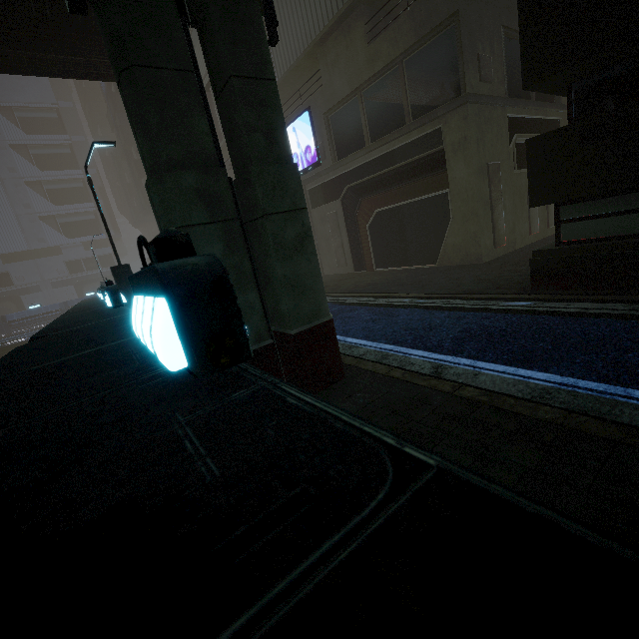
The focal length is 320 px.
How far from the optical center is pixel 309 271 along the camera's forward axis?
5.01m

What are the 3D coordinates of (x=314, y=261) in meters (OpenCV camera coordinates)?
(-0.09, -0.92, 5.05)

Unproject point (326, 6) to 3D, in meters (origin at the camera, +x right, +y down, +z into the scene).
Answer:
(0.36, -15.24, 15.55)

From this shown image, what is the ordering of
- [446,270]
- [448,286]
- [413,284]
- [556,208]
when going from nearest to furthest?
[556,208]
[448,286]
[413,284]
[446,270]

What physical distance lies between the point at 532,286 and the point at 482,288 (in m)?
1.49

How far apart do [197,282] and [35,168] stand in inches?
3128

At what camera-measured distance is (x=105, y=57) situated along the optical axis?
11.8 m

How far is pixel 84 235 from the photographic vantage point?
6175 centimetres

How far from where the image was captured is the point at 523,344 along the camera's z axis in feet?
17.5

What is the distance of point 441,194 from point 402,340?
32.3 ft

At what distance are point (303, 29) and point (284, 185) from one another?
18.6 meters

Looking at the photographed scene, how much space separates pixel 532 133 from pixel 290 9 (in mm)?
14458

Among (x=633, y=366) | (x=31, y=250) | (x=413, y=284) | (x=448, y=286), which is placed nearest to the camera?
(x=633, y=366)

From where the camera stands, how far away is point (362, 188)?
17.2 m

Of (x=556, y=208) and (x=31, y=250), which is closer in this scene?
(x=556, y=208)

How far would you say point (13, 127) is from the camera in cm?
5469

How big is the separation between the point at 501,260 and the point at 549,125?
907cm

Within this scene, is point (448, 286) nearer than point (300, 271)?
No

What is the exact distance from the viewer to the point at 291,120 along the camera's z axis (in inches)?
793

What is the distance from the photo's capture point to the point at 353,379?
5465mm

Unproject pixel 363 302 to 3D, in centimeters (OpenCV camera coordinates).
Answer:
(157, -62, 1127)

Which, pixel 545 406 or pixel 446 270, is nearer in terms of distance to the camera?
pixel 545 406

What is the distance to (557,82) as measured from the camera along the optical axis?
6.98 meters
